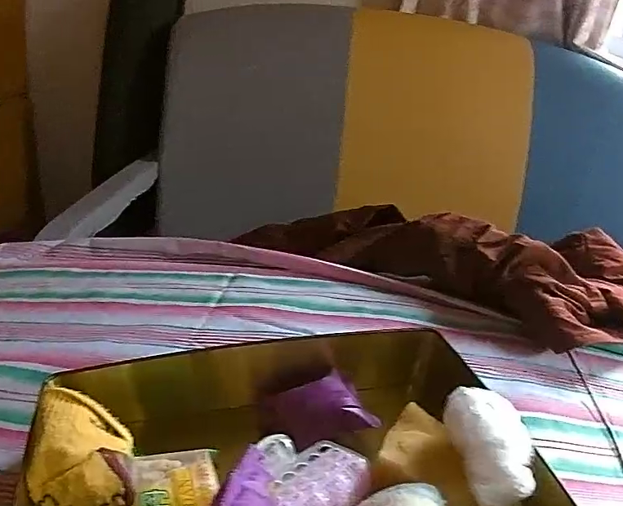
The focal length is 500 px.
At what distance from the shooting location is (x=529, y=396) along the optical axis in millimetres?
375

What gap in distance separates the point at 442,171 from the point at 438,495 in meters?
0.837

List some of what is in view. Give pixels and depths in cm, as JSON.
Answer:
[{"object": "yellow-green packet", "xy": [175, 503], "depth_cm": 23.3}]

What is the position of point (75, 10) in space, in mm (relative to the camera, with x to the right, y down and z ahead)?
(-619, -723, 1173)

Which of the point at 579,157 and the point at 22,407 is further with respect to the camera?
the point at 579,157

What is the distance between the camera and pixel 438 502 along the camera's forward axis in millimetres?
220

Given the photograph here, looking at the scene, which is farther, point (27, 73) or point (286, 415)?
point (27, 73)

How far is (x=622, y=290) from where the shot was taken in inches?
20.52

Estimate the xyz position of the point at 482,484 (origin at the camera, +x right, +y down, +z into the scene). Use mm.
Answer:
(90, 115, 228)

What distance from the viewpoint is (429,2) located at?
43.36 inches

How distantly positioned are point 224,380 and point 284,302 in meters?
0.159

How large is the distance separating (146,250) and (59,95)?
98.3 cm

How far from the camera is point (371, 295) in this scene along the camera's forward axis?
501 mm

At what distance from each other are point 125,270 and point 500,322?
0.401m

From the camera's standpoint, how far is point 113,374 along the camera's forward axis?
29.9 centimetres

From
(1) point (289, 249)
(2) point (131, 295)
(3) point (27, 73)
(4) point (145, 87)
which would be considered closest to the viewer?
(2) point (131, 295)

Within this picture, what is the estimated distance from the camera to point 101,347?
398 mm

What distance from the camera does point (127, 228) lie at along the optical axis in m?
1.011
